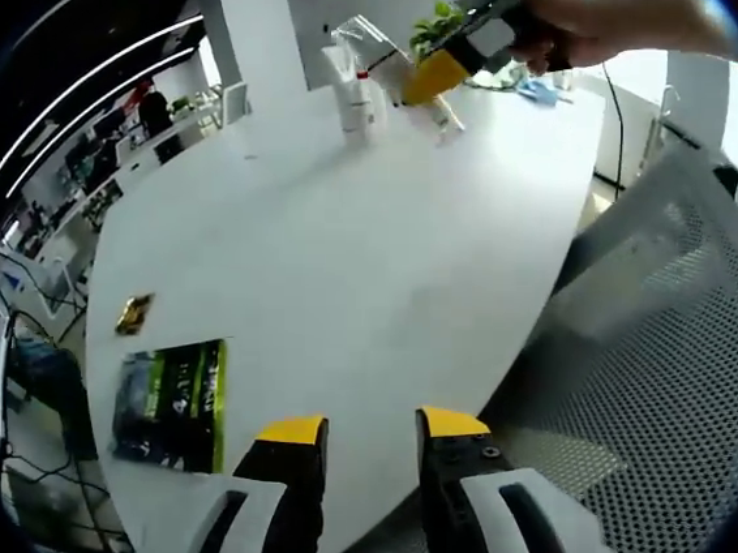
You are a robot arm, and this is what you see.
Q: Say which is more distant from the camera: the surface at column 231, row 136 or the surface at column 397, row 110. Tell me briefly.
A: Looks like the surface at column 231, row 136.
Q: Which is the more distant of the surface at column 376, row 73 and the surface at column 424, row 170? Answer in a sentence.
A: The farther one is the surface at column 424, row 170.
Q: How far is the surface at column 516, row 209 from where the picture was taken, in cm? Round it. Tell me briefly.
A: About 28 cm from the camera.
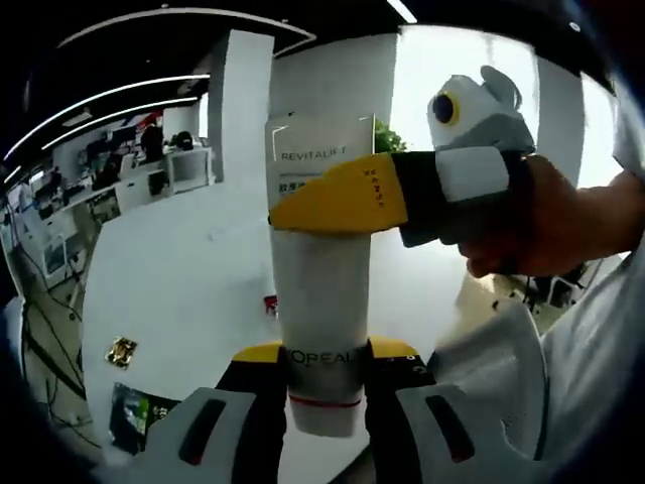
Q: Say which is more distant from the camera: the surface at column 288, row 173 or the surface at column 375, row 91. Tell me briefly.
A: Looks like the surface at column 375, row 91.
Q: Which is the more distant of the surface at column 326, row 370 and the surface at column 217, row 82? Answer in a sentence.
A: The farther one is the surface at column 217, row 82.
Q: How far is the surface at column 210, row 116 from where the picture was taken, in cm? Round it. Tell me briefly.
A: About 231 cm from the camera.
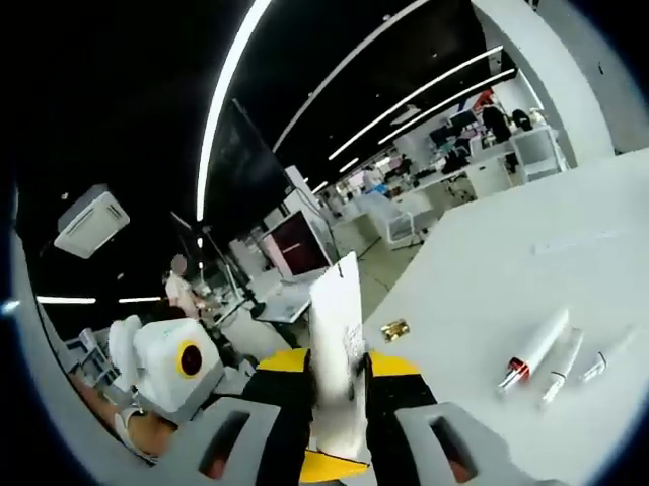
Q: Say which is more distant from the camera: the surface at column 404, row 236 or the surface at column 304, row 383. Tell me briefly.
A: Looks like the surface at column 404, row 236.
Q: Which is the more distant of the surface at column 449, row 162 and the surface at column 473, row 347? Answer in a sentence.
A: The farther one is the surface at column 449, row 162.
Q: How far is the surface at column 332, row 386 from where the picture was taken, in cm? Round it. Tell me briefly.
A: About 9 cm from the camera.
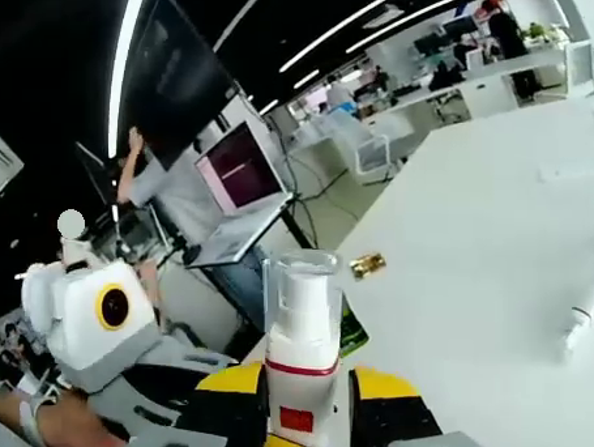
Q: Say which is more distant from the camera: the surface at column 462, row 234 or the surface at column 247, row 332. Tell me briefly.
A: Looks like the surface at column 247, row 332.
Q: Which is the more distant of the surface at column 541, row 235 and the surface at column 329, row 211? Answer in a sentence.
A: The farther one is the surface at column 329, row 211.
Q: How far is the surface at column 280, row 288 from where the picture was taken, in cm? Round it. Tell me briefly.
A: About 10 cm from the camera.
